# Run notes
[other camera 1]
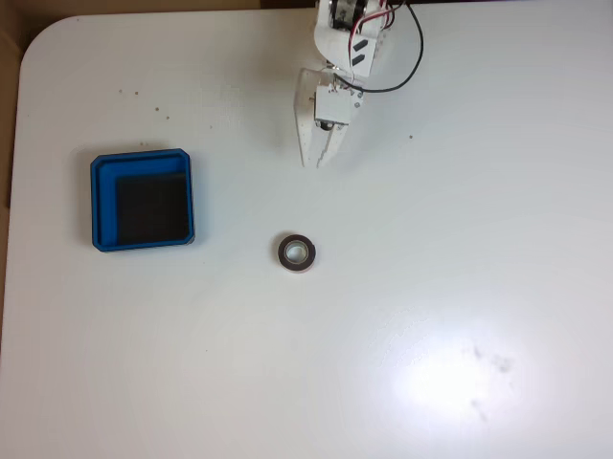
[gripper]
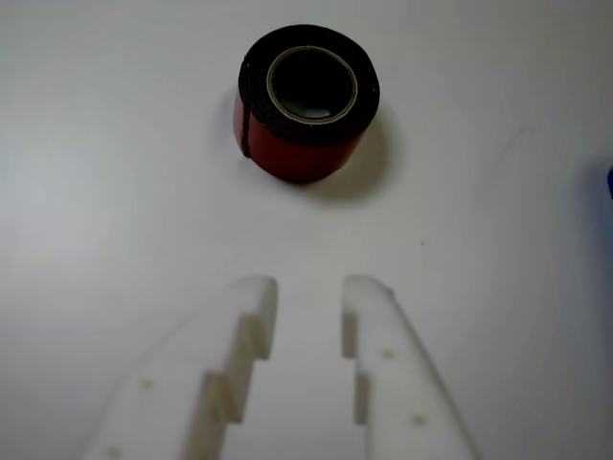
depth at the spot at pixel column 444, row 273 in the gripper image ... 0.23 meters
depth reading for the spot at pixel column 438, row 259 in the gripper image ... 0.23 meters
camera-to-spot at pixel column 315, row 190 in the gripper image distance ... 0.23 meters
